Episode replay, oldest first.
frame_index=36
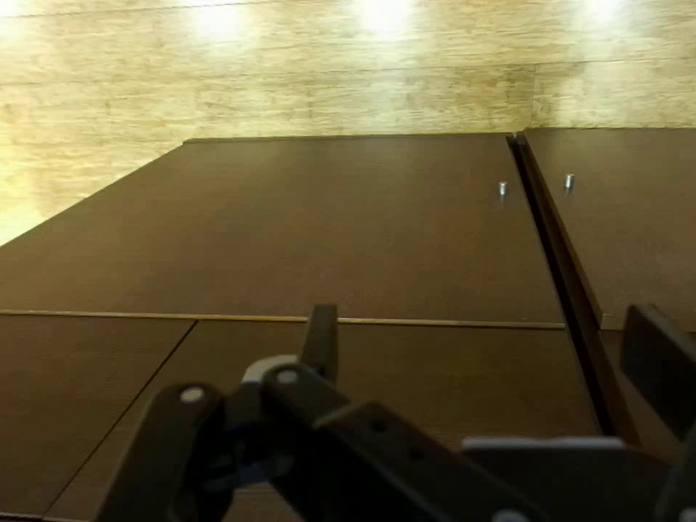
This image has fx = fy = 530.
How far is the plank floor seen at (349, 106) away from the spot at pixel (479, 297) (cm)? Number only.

74.8

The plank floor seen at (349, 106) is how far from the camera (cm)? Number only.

115.0

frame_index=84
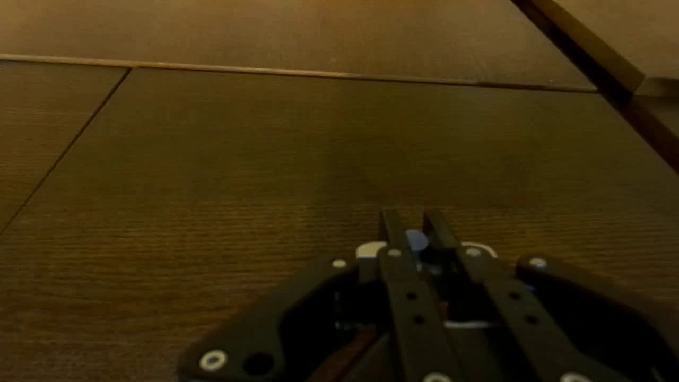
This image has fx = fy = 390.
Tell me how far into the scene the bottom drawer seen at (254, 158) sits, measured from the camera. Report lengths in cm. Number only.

20.8

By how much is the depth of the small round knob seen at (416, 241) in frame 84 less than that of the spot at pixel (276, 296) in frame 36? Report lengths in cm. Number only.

40.2

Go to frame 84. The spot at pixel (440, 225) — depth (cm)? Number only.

15.2

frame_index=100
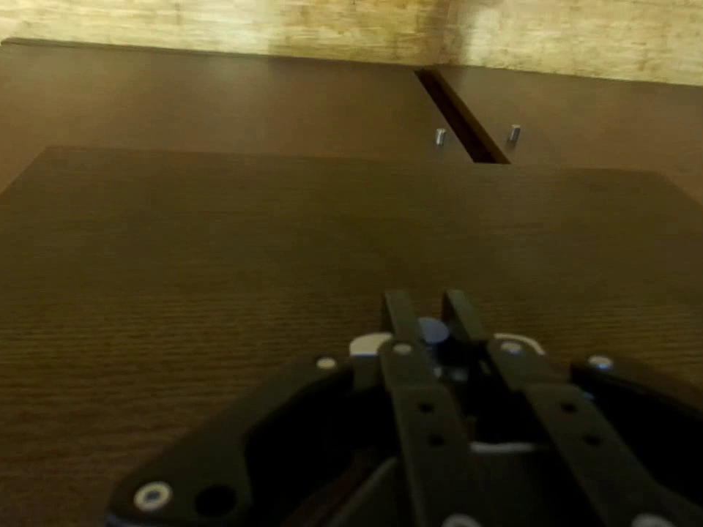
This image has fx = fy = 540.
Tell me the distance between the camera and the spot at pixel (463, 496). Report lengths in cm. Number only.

7.5

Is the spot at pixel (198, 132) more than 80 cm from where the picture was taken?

no

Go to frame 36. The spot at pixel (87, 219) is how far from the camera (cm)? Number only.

80.7

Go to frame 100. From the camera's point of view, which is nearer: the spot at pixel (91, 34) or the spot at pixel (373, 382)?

spot at pixel (373, 382)

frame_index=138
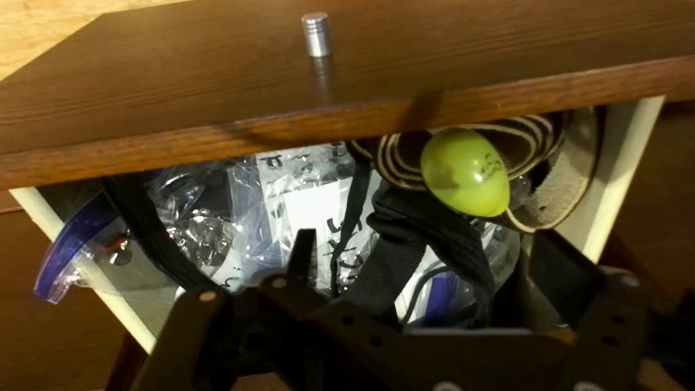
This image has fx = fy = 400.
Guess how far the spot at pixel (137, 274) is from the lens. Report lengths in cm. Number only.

23.8

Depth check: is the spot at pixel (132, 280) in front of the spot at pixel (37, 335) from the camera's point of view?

yes

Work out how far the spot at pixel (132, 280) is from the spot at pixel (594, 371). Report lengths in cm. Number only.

23.9

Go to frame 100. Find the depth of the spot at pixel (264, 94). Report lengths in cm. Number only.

77.9

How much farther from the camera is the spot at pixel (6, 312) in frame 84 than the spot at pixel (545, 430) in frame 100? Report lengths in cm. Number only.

4.4

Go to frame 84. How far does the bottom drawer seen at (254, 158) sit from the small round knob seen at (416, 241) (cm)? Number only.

10.3

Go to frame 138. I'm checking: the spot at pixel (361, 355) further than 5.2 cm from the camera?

yes

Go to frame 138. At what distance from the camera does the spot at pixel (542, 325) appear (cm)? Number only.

25.1

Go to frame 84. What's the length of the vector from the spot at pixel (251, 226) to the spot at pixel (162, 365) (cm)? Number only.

6.5

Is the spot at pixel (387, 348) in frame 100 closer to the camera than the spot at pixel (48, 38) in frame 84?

yes

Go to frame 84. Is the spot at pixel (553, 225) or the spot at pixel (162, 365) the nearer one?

spot at pixel (162, 365)

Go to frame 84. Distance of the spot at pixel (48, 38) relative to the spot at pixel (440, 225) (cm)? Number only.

32.1

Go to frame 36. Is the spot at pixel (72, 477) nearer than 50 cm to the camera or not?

yes

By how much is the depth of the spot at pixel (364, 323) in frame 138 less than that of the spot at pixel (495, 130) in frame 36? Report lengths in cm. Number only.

102.4

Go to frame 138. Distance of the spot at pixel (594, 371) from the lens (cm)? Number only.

7.4

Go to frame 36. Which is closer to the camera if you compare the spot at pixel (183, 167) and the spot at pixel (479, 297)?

spot at pixel (479, 297)

